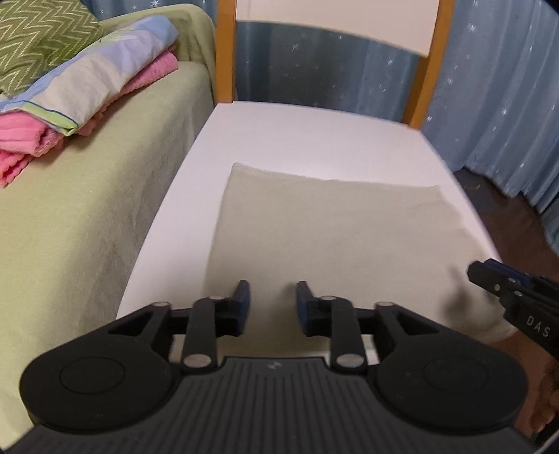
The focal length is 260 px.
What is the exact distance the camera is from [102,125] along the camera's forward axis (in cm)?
34.2

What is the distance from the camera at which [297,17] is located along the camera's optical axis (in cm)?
29.7

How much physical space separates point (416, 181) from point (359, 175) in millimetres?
84

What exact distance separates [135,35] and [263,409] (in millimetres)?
629

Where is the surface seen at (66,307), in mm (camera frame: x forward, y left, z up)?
(202, 223, -90)

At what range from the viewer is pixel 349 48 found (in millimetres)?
665

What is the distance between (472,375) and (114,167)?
0.394 metres

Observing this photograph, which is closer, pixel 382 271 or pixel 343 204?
pixel 382 271

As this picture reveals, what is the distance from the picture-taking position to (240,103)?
38.5cm

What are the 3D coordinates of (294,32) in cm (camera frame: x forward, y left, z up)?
(64.1, -6.3, 58.4)

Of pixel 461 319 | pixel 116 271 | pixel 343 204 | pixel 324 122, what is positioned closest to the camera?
pixel 461 319

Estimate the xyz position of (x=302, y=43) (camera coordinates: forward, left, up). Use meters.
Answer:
(0.666, -0.087, 0.560)

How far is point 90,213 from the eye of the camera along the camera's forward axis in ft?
0.847

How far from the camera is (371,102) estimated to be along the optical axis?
2.788 feet

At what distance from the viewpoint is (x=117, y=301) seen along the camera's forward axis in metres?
0.300

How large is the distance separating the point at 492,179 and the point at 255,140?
1.368m

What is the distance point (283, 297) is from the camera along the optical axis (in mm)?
169

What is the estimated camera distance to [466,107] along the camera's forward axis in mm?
724

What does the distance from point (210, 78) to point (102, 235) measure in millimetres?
529

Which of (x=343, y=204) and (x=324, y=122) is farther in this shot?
(x=324, y=122)

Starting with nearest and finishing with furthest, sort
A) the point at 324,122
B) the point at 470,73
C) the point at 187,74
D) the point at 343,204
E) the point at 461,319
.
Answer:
the point at 461,319 < the point at 343,204 < the point at 324,122 < the point at 187,74 < the point at 470,73

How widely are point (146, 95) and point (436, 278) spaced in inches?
21.34

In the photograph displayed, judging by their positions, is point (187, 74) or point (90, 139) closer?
point (90, 139)
